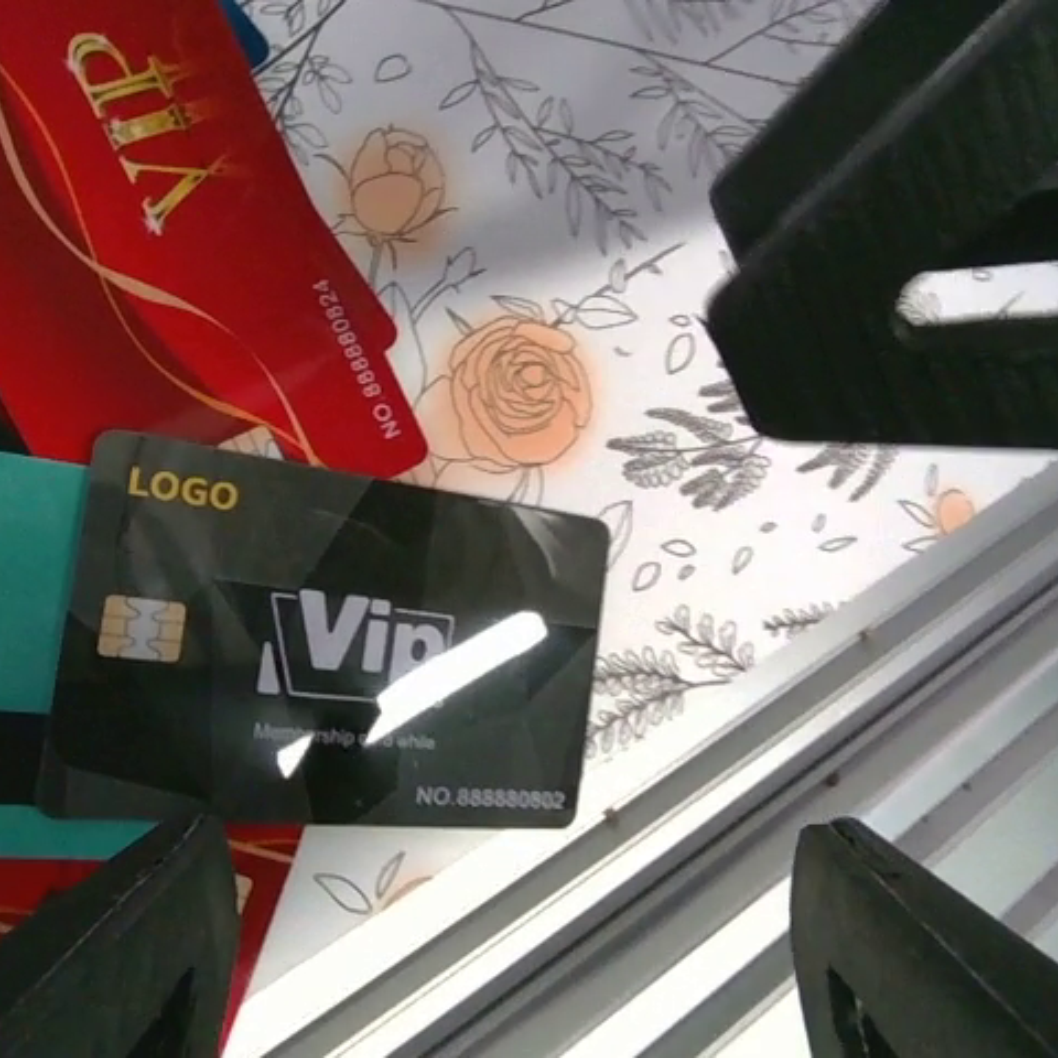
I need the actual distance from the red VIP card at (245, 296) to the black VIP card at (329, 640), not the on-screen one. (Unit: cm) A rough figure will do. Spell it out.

five centimetres

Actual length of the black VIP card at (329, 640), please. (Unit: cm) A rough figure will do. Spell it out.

eight centimetres

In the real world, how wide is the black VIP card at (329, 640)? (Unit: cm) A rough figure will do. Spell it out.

five centimetres

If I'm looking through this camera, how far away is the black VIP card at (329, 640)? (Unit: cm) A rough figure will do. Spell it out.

fifteen centimetres

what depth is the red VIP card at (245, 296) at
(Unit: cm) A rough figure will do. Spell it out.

fifteen centimetres

